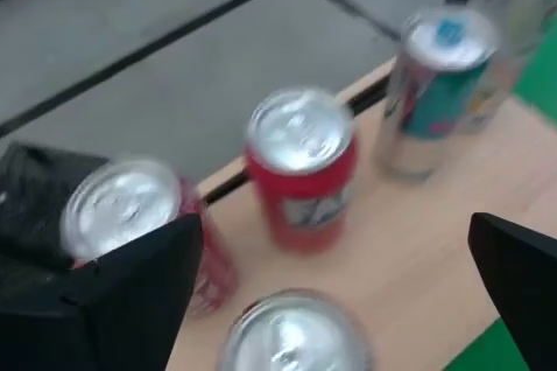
If a wipe transition reveals the image starting from the left edge, is the gripper revealed before or after the silver can at (452, 40)? Answer in JSON.
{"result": "before"}
From which side of the photo should a sideways-moving cover start so that the red Coca-Cola can at (302, 139) stays visible longer than the silver can at (452, 40), left or right? Answer in JSON.
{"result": "right"}
